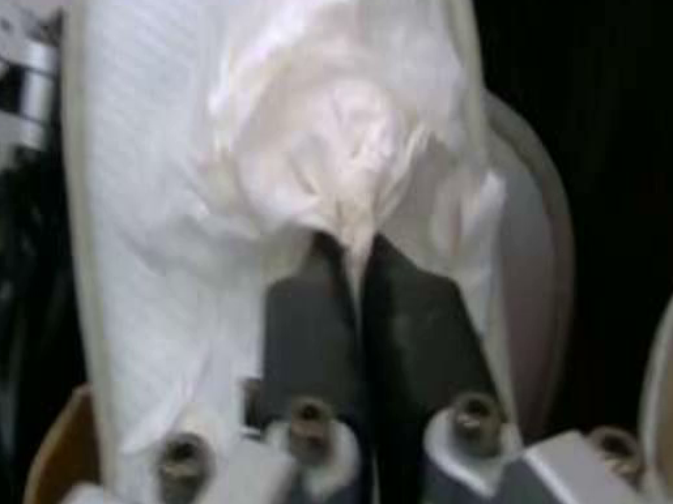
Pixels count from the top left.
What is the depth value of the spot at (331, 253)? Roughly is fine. 0.13 meters
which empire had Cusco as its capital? the Inca Empire
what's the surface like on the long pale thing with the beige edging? finely textured, faint ribbed pattern
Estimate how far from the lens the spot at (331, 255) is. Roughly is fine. 0.13 meters
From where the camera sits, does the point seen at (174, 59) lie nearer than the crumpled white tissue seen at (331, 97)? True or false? false
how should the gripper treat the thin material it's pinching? Keep the grip light and lift slowly so it doesn't tear.
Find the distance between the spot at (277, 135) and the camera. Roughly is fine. 0.14 meters
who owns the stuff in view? can't tell from a photo
